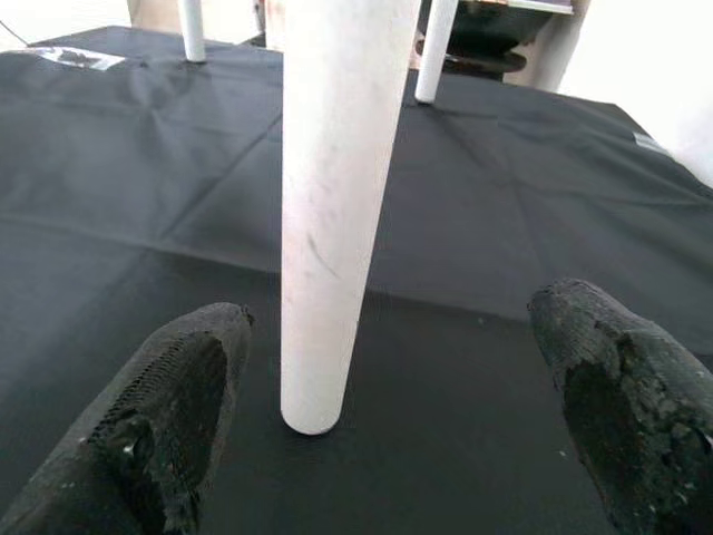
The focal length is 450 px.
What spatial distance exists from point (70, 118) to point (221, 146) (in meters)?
0.171

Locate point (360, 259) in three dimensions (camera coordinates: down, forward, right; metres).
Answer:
(0.000, 0.163, 0.000)

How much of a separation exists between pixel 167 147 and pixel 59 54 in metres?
0.342

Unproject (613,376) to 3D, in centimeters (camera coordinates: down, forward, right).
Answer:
(1.9, 7.1, 4.1)

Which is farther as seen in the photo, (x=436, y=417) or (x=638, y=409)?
(x=436, y=417)

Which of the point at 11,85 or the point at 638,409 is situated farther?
the point at 11,85

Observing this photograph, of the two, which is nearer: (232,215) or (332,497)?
(332,497)

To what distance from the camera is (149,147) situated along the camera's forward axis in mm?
446

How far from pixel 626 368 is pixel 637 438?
10 millimetres

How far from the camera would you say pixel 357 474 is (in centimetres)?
20.3

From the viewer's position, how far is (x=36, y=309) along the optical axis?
0.844ft

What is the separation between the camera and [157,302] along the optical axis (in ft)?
0.899

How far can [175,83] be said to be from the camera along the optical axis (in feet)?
1.998

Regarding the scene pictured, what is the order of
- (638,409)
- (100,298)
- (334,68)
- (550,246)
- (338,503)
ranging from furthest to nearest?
(550,246), (100,298), (338,503), (334,68), (638,409)

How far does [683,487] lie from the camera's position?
0.200ft

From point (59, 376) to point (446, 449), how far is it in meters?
0.197

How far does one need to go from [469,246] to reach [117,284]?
26.3 centimetres

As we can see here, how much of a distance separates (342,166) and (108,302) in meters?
0.205

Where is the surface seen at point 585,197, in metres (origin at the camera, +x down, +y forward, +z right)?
(-0.065, 0.476, 0.240)

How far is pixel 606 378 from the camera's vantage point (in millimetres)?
73

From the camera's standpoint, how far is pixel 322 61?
0.395 feet

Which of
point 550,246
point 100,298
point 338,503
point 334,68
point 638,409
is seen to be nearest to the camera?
point 638,409

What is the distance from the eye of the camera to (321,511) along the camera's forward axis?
0.188 meters
